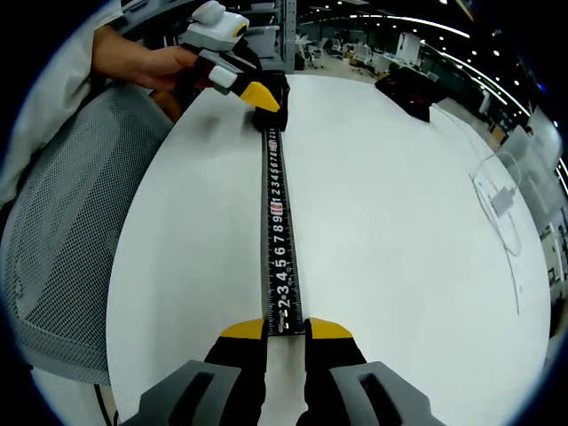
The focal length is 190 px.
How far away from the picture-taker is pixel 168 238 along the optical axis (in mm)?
159

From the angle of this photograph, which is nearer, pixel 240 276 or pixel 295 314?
pixel 295 314

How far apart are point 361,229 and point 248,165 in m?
0.144

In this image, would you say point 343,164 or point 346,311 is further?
point 343,164

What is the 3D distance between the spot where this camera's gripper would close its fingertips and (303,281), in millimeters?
28

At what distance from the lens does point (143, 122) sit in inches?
8.92

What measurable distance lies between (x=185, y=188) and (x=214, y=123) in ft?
0.495

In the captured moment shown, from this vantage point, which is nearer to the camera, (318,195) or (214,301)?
(214,301)

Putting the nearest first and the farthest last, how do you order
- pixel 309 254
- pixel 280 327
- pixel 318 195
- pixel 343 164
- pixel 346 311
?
1. pixel 280 327
2. pixel 346 311
3. pixel 309 254
4. pixel 318 195
5. pixel 343 164

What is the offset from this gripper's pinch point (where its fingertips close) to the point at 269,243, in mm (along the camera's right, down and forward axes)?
(-18, -48, 24)

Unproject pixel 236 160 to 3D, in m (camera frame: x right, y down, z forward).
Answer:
(-0.061, -0.081, 0.214)

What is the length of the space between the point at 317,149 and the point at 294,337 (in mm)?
213

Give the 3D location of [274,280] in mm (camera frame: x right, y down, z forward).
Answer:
(-9, 39, 132)

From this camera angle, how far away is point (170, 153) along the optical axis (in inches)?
9.03

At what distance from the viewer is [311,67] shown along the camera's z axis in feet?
8.411

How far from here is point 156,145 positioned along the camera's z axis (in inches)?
10.33

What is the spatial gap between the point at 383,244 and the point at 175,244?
0.199 m

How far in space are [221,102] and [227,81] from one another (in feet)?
0.582

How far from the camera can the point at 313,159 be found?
21.6 centimetres

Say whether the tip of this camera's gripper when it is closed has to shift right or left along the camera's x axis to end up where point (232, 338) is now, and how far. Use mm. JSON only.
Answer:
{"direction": "left", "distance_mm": 30}

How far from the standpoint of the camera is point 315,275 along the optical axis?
5.81 inches

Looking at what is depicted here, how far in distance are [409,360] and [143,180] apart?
0.371 metres

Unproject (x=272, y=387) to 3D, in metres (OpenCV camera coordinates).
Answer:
(-0.010, 0.120, 0.102)

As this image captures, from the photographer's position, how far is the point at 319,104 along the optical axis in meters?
0.306

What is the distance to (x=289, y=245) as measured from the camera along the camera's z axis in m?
0.151

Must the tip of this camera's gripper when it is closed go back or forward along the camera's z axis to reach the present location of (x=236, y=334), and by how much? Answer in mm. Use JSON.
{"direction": "back", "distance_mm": 45}

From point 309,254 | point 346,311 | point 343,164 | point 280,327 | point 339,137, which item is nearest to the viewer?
point 280,327
